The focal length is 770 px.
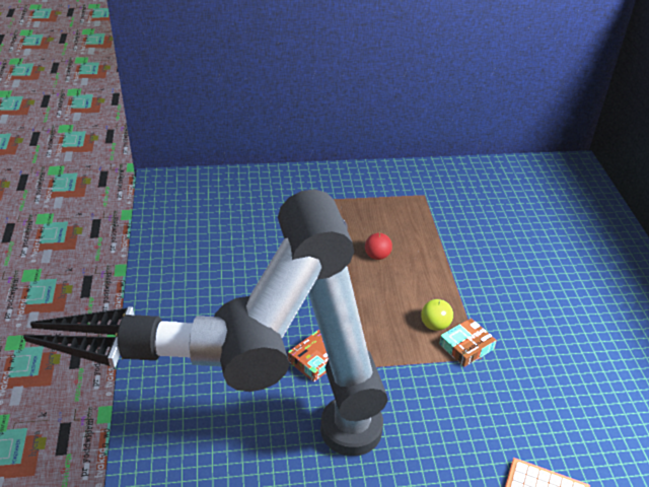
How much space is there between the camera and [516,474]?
1276 millimetres

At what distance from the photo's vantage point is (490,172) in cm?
194.9

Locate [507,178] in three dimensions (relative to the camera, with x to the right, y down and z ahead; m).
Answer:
(0.463, -0.166, 1.935)

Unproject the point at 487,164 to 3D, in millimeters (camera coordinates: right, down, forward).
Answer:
(420, -203, 1976)

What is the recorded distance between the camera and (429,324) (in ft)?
4.948

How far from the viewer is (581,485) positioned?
1263 mm

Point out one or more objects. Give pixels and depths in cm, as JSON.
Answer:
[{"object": "box", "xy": [467, 342], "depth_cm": 147.8}]

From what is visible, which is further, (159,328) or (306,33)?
(306,33)

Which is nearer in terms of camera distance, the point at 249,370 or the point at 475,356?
the point at 249,370

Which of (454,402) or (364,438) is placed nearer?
(364,438)

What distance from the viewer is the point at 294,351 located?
4.748ft

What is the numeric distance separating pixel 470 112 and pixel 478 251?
418 mm

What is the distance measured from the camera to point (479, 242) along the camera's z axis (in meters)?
1.743

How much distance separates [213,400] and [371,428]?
0.961ft

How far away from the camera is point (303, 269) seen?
98.4cm

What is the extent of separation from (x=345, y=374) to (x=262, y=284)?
0.282 metres

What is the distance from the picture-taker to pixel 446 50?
1823 millimetres

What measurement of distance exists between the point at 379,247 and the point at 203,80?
0.577 metres
